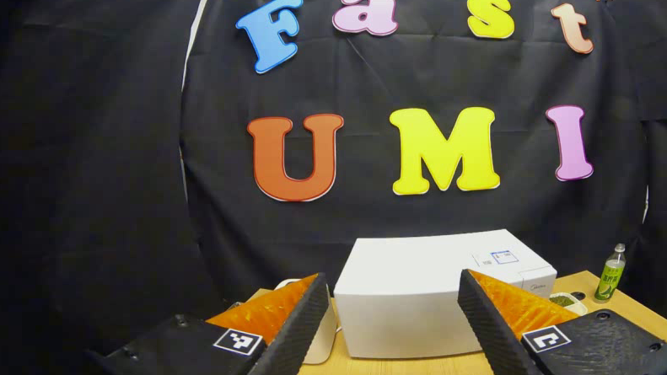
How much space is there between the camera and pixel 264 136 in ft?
2.70

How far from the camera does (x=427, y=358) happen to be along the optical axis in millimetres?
444

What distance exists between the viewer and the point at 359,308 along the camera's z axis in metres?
0.41

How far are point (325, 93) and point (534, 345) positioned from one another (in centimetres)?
83.9

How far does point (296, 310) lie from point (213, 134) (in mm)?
867

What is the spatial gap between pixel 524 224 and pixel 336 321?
66.0cm

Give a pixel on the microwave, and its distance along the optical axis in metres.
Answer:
(417, 296), 0.383 metres

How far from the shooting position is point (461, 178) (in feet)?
2.44

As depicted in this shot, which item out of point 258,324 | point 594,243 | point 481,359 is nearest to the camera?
point 258,324

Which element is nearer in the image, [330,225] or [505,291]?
[505,291]

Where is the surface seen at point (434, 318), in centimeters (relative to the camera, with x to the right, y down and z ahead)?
(15.6, 26.0, 38.9)

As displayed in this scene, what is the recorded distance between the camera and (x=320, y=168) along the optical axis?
809 mm

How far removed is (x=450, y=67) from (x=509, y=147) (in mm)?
352

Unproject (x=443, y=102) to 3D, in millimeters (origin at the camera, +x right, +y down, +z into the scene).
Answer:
(327, -295, 732)

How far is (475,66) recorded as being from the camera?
69.0 cm

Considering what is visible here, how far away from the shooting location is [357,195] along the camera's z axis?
2.632 ft

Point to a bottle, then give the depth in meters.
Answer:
(610, 271), 0.355 meters

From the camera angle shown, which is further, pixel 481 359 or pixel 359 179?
pixel 359 179

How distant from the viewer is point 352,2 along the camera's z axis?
2.389 ft
